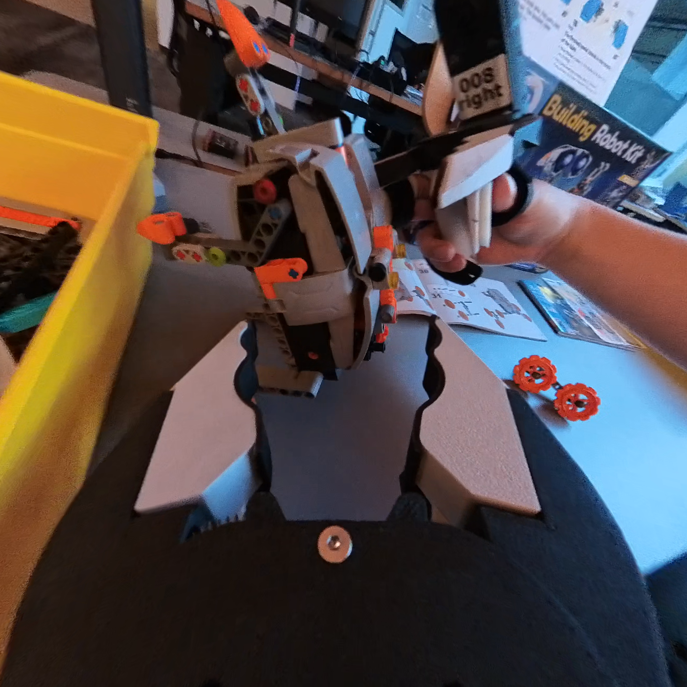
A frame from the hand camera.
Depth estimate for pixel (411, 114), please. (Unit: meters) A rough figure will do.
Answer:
1.50 m
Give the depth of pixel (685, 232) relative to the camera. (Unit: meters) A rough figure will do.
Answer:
3.24 m
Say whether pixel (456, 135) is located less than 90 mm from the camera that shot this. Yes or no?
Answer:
No
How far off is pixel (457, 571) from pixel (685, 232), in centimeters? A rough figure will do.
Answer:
514 cm
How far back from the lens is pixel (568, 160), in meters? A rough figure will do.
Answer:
0.39 m
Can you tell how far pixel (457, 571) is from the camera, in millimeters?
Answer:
47 mm
